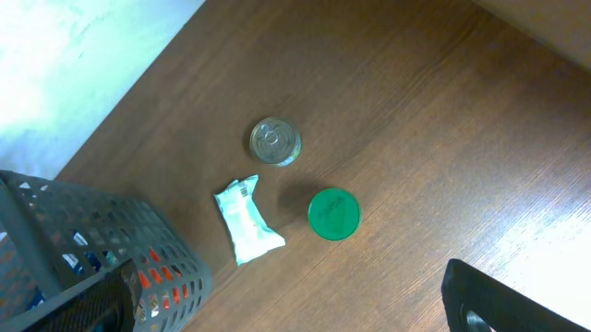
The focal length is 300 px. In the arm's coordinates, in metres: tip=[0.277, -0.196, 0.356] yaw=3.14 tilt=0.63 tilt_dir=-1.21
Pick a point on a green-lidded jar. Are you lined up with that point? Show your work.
Green-lidded jar: at (335, 212)
Going straight down, the gripper lands at: (352, 228)
Gap right in the image ~ -0.021 m
Gap up in the image ~ 0.020 m
Image right, in the arm's axes = (cos(yaw), sin(yaw)) = (cos(3.14), sin(3.14)) = (-1.000, 0.002)
Image up, in the arm's axes = (-sin(yaw), cos(yaw)) = (-0.002, -1.000)
Move = gap right * image right + gap up * image up = -0.021 * (-1.000, 0.002) + 0.020 * (-0.002, -1.000) = (0.021, -0.020) m
New position = tip + move = (0.277, -0.196) + (0.021, -0.020) = (0.298, -0.216) m
Length of the move = sqrt(0.021**2 + (-0.020)**2) = 0.029 m
Lined up (within 0.02 m)? 0.029 >= 0.02, so no
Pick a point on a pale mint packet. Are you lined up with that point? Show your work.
Pale mint packet: at (255, 239)
Going straight down, the gripper lands at: (352, 228)
Gap right in the image ~ -0.149 m
Gap up in the image ~ -0.021 m
Image right, in the arm's axes = (cos(yaw), sin(yaw)) = (cos(3.14), sin(3.14)) = (-1.000, 0.002)
Image up, in the arm's axes = (-sin(yaw), cos(yaw)) = (-0.002, -1.000)
Move = gap right * image right + gap up * image up = -0.149 * (-1.000, 0.002) + (-0.021) * (-0.002, -1.000) = (0.149, 0.021) m
New position = tip + move = (0.277, -0.196) + (0.149, 0.021) = (0.426, -0.175) m
Length of the move = sqrt(0.149**2 + 0.021**2) = 0.150 m
Lined up (within 0.02 m)? 0.150 >= 0.02, so no
